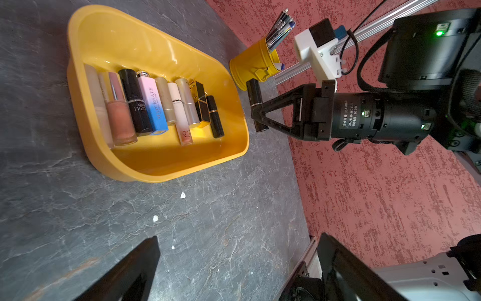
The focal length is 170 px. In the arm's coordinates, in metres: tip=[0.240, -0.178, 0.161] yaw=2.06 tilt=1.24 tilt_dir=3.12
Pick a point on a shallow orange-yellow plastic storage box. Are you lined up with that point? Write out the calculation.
Shallow orange-yellow plastic storage box: pixel (112, 42)
Spot straight below the gripper: (117, 246)
Error right in the image: about -0.078 m
Error up in the image: about 0.185 m
Image right, in the arm's axes = (cos(yaw), sin(yaw)) = (cos(2.06), sin(2.06)) = (-0.470, 0.883)
Image up, in the arm's axes = (-sin(yaw), cos(yaw)) = (-0.883, -0.470)
Move = error right * image right + error up * image up = -0.078 * (-0.470, 0.883) + 0.185 * (-0.883, -0.470) = (-0.127, -0.156) m
New position = tip + move = (0.240, -0.178) + (-0.127, -0.156) = (0.113, -0.334) m
Distance to move = sqrt((-0.127)^2 + (-0.156)^2) = 0.201 m
Lined up (within 0.02 m)? 0.201 >= 0.02, so no
